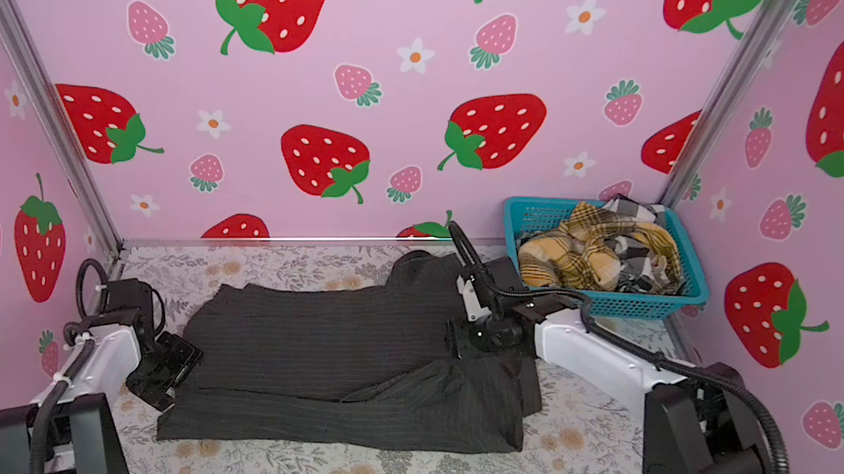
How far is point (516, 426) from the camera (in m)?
0.94
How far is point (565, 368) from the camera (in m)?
0.64
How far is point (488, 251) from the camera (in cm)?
122.5
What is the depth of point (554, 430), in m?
0.96
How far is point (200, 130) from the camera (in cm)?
105.6
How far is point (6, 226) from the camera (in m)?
0.89
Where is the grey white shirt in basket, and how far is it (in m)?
(640, 271), 1.005 m
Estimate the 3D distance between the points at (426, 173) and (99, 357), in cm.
76.2
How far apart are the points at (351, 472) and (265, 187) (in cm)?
60.4
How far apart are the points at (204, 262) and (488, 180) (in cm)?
62.2
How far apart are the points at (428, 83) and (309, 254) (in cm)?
43.2
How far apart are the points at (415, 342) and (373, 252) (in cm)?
26.1
